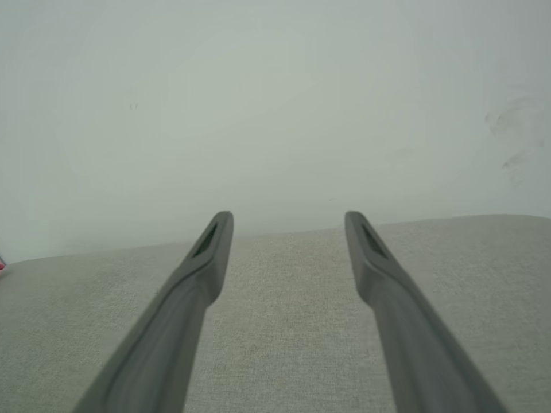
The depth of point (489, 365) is 21.2 cm.
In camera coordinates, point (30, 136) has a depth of 65.2 cm.
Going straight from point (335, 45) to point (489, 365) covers 50.1 cm.
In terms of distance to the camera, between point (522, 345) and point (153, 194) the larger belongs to point (153, 194).
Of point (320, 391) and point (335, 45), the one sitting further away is point (335, 45).
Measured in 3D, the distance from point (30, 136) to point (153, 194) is 31.7 cm.
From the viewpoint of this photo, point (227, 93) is 54.7 cm away.
